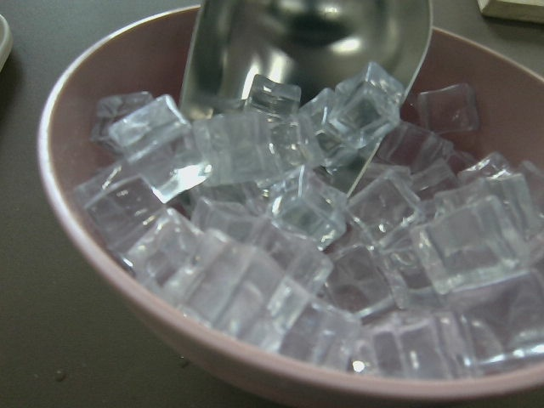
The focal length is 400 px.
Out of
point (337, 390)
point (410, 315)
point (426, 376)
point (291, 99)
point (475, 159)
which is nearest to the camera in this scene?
point (337, 390)

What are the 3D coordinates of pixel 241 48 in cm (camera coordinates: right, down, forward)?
(-1.4, -7.1, 17.8)

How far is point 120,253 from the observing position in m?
0.136

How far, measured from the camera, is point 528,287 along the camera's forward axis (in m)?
0.137

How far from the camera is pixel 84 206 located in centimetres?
13.1

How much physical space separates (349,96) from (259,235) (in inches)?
2.86

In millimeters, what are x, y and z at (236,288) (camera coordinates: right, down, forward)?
(-12, 27, 128)

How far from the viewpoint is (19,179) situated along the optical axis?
0.754ft

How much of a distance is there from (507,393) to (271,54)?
0.508ft

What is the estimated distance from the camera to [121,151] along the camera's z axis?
0.152 metres

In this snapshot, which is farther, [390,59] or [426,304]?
[390,59]

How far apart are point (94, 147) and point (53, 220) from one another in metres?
0.091

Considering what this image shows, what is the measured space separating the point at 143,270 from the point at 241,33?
0.365ft

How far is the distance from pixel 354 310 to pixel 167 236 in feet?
0.248

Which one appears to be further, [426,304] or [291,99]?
[291,99]

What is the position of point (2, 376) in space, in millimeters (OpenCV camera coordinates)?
(-128, 81, 187)

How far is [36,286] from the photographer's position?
206mm

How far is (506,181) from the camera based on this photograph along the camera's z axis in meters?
0.173

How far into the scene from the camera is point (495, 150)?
0.192 meters

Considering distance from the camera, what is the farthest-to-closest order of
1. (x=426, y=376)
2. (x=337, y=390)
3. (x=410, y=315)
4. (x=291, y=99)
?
(x=291, y=99) > (x=410, y=315) > (x=426, y=376) > (x=337, y=390)

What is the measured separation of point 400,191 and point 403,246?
3.0 centimetres

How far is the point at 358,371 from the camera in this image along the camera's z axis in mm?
123

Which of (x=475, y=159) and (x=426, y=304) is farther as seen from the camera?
(x=475, y=159)
